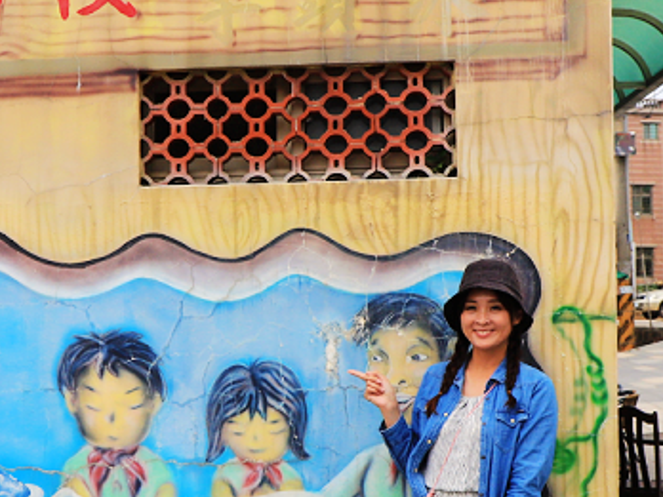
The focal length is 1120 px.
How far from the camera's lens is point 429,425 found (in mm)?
3817

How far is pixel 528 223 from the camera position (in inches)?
167

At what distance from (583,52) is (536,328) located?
3.34 ft

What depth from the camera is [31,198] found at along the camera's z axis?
166 inches

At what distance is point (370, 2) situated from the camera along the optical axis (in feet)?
14.2

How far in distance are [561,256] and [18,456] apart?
2.15 m

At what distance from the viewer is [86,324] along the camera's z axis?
13.7 ft

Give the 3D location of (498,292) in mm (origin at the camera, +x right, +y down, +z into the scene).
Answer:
(544, 149, 3778)

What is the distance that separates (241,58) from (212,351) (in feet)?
3.65

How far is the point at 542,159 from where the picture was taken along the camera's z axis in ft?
14.0

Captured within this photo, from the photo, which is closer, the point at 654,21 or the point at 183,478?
the point at 183,478

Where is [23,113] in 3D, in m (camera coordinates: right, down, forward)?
(-1.17, -0.52, 4.25)

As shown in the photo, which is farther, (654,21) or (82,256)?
(654,21)

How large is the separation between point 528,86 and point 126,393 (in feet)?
6.12

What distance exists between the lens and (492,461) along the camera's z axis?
12.1 feet

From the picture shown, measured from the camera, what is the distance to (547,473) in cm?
367

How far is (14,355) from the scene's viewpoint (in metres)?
4.15

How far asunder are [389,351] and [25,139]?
159cm

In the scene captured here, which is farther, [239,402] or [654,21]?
[654,21]

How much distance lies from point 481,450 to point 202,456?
1.05 meters

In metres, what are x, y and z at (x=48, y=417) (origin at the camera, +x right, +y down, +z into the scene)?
(-1.07, 0.64, 4.12)
